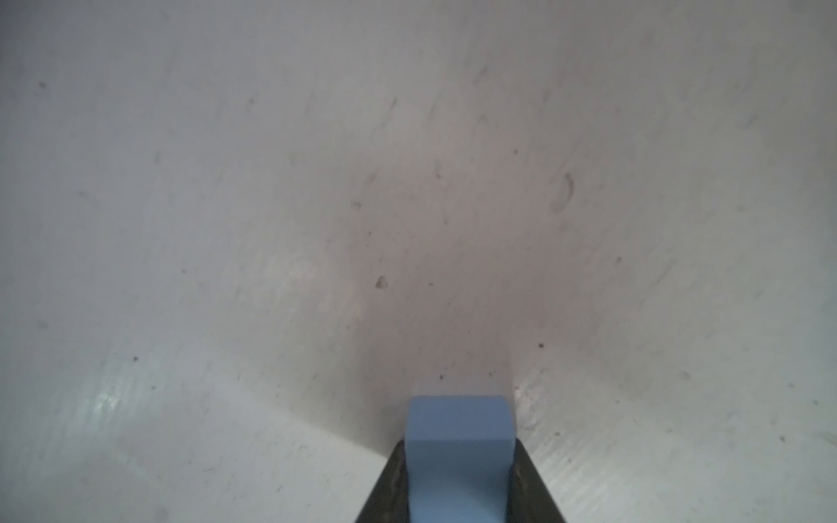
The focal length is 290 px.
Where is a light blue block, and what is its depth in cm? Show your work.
Location: (460, 429)
Edge pixels: (406, 459), (512, 459)
Span in pixels = 512 - 406 = 106 px
True span ≈ 2.6 cm
Depth = focal length × true span / span in pixels = 290 × 2.6 / 106 = 7.1 cm
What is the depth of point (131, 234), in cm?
6.8
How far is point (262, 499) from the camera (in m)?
0.100
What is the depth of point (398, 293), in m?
0.074
